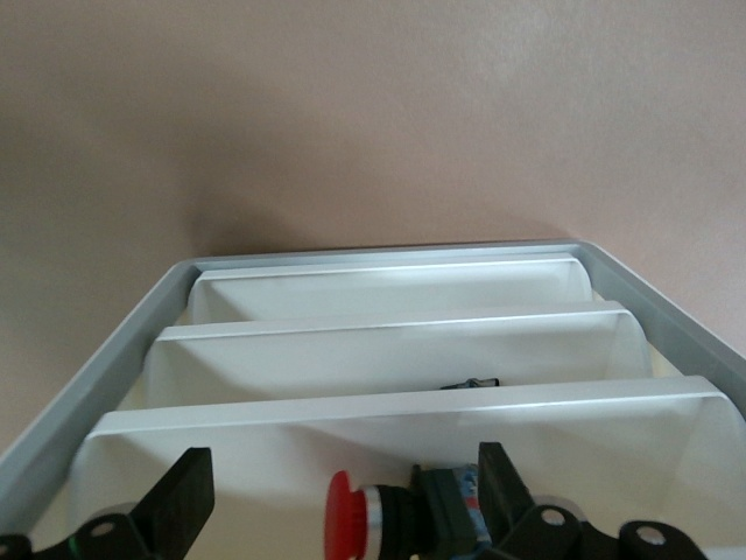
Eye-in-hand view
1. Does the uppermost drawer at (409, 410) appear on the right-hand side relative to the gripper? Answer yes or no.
yes
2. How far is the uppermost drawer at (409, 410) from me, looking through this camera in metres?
approx. 0.174 metres
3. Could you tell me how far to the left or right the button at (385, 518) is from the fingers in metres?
right 0.014 metres
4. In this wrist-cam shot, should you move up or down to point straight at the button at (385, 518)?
down
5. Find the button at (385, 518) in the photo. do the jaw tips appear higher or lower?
higher
